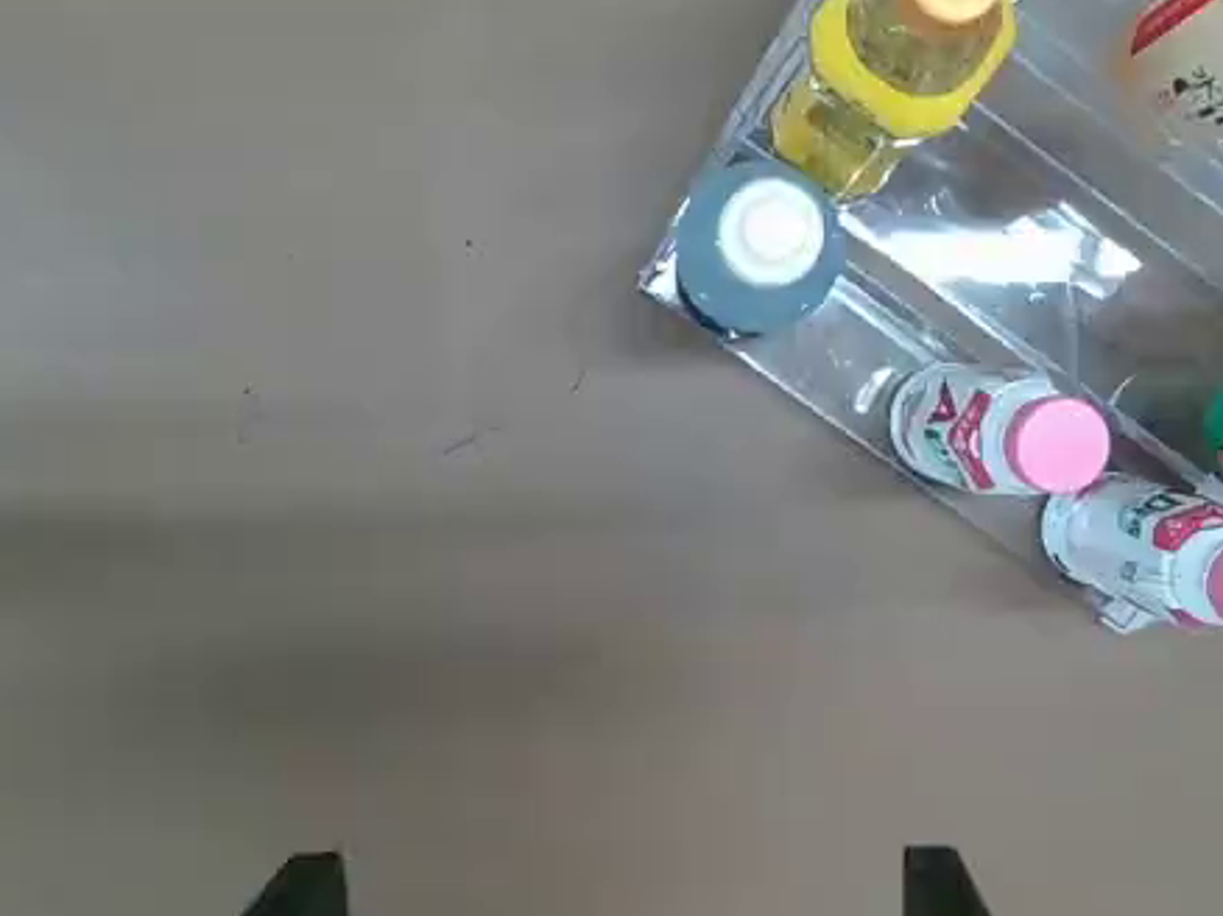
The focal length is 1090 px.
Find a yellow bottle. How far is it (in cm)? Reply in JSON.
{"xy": [908, 37], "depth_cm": 32.9}
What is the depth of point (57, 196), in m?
0.608
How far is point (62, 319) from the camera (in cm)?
61.6
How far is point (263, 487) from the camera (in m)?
0.630
